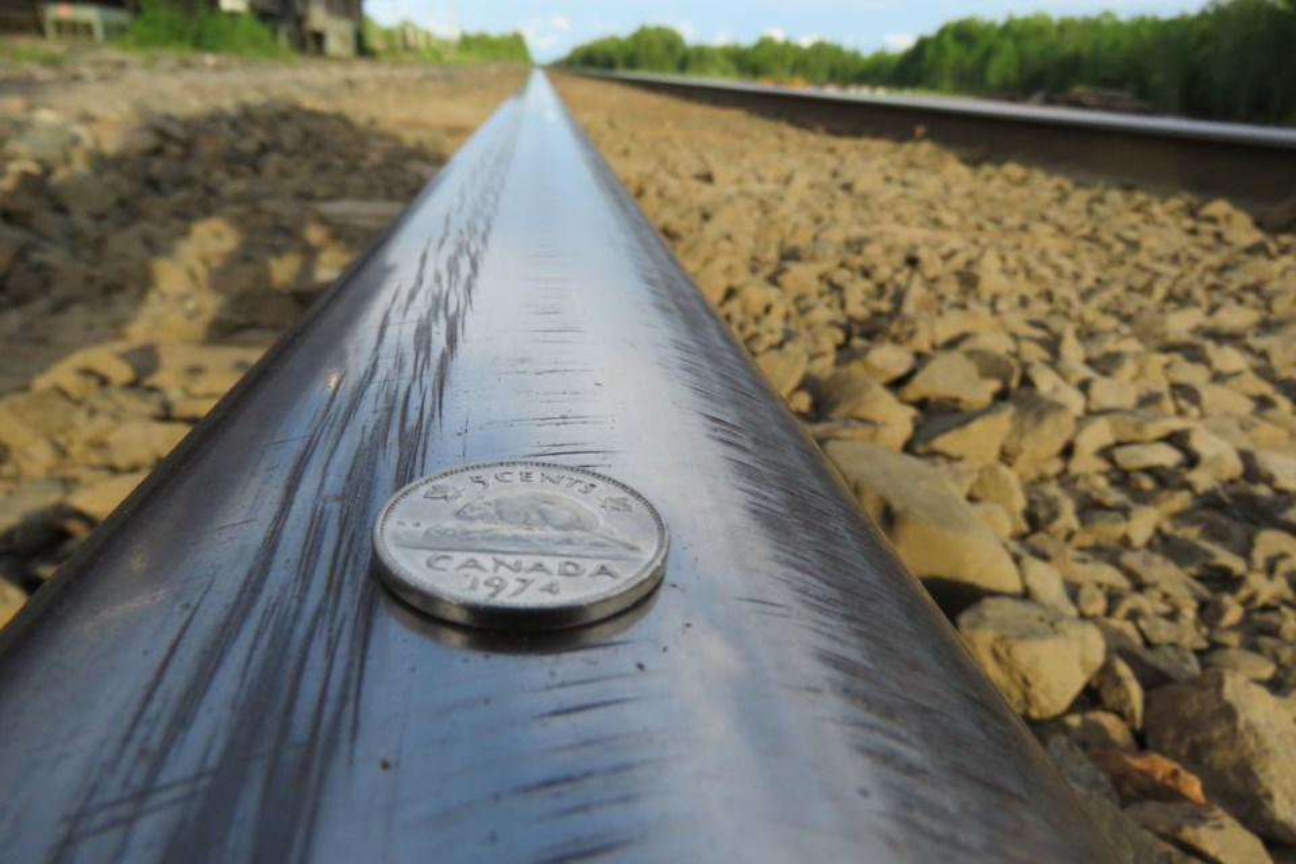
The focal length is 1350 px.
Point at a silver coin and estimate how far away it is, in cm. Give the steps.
Location: (520, 546)
Edge pixels: (374, 543), (666, 548)
Apparent span = sqrt((666 - 374)^2 + (548 - 543)^2) = 292 px
Real span ≈ 2.3 cm
Depth = focal length * real span / apparent span = 1350 * 2.3 / 292 = 10.6 cm
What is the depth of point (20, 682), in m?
0.095
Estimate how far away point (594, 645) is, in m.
0.098
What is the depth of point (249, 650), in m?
0.096
